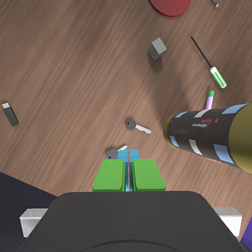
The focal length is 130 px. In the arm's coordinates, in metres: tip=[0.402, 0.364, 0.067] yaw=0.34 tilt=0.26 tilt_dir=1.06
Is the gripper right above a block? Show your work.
Block: at (156, 48)
Going straight down, the gripper lands at: (116, 144)
Error right in the image: about 0.070 m
Error up in the image: about 0.165 m
Image right, in the arm's axes = (cos(yaw), sin(yaw)) = (cos(0.34), sin(0.34)) = (0.943, 0.333)
Image up, in the arm's axes = (-sin(yaw), cos(yaw)) = (-0.333, 0.943)
Move = error right * image right + error up * image up = 0.070 * (0.943, 0.333) + 0.165 * (-0.333, 0.943) = (0.011, 0.179) m
Target = tip + move = (0.402, 0.364) + (0.011, 0.179) = (0.413, 0.543) m
Length of the move = sqrt(0.011^2 + 0.179^2) = 0.179 m
Lined up (within 0.02 m)? 0.179 >= 0.02, so no
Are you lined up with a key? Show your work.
Key: at (114, 153)
Going straight down, the gripper lands at: (116, 144)
Error right in the image: about -0.005 m
Error up in the image: about -0.015 m
Image right, in the arm's axes = (cos(yaw), sin(yaw)) = (cos(0.34), sin(0.34)) = (0.943, 0.333)
Image up, in the arm's axes = (-sin(yaw), cos(yaw)) = (-0.333, 0.943)
Move = error right * image right + error up * image up = -0.005 * (0.943, 0.333) + (-0.015) * (-0.333, 0.943) = (0.000, -0.016) m
Target = tip + move = (0.402, 0.364) + (0.000, -0.016) = (0.402, 0.348) m
Length of the move = sqrt(0.000^2 + (-0.016)^2) = 0.016 m
Lined up (within 0.02 m)? 0.016 < 0.02, so yes
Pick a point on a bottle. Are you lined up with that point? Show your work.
Bottle: at (214, 134)
Going straight down, the gripper lands at: (116, 144)
Error right in the image: about 0.091 m
Error up in the image: about 0.025 m
Image right, in the arm's axes = (cos(yaw), sin(yaw)) = (cos(0.34), sin(0.34)) = (0.943, 0.333)
Image up, in the arm's axes = (-sin(yaw), cos(yaw)) = (-0.333, 0.943)
Move = error right * image right + error up * image up = 0.091 * (0.943, 0.333) + 0.025 * (-0.333, 0.943) = (0.077, 0.054) m
Target = tip + move = (0.402, 0.364) + (0.077, 0.054) = (0.479, 0.418) m
Length of the move = sqrt(0.077^2 + 0.054^2) = 0.094 m
Lined up (within 0.02 m)? 0.094 >= 0.02, so no
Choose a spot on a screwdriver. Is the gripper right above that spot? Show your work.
Screwdriver: at (212, 69)
Going straight down, the gripper lands at: (116, 144)
Error right in the image: about 0.194 m
Error up in the image: about 0.144 m
Image right, in the arm's axes = (cos(yaw), sin(yaw)) = (cos(0.34), sin(0.34)) = (0.943, 0.333)
Image up, in the arm's axes = (-sin(yaw), cos(yaw)) = (-0.333, 0.943)
Move = error right * image right + error up * image up = 0.194 * (0.943, 0.333) + 0.144 * (-0.333, 0.943) = (0.135, 0.200) m
Target = tip + move = (0.402, 0.364) + (0.135, 0.200) = (0.537, 0.564) m
Length of the move = sqrt(0.135^2 + 0.200^2) = 0.241 m
Lined up (within 0.02 m)? 0.241 >= 0.02, so no
